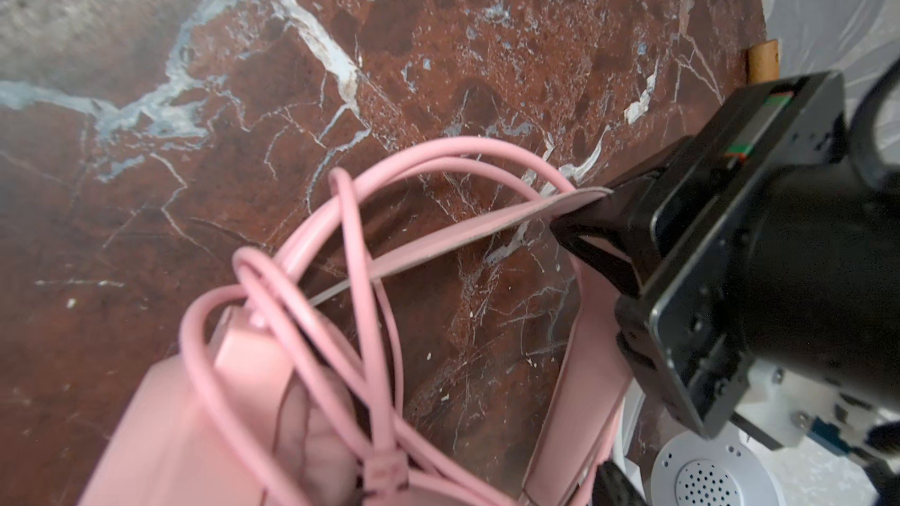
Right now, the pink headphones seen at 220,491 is 6 cm from the gripper tips.
